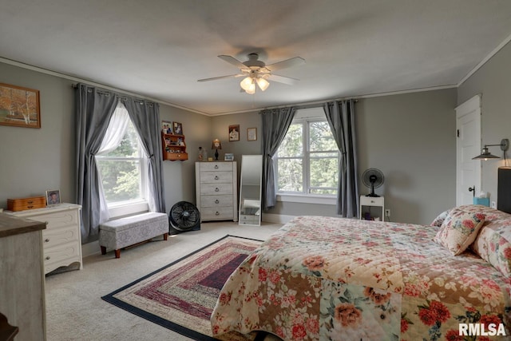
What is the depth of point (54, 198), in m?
2.895
